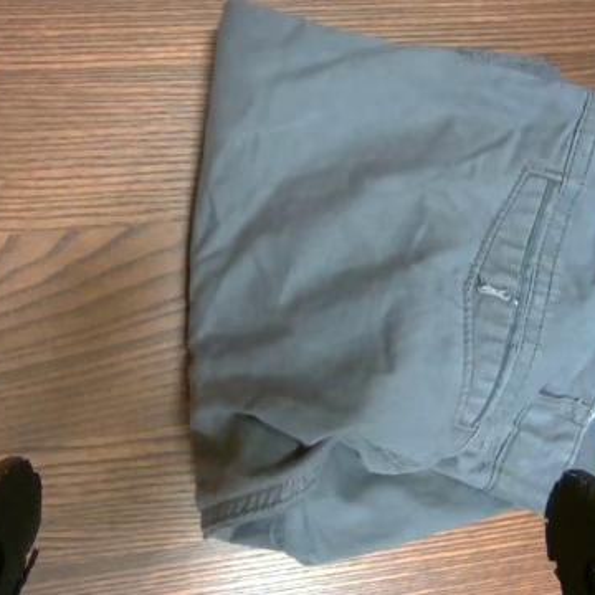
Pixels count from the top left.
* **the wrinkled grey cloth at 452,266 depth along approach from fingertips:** 19.4 centimetres.
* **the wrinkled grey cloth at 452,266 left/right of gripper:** Right.
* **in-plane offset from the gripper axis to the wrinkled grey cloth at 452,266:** 8.2 centimetres right, then 3.8 centimetres down.
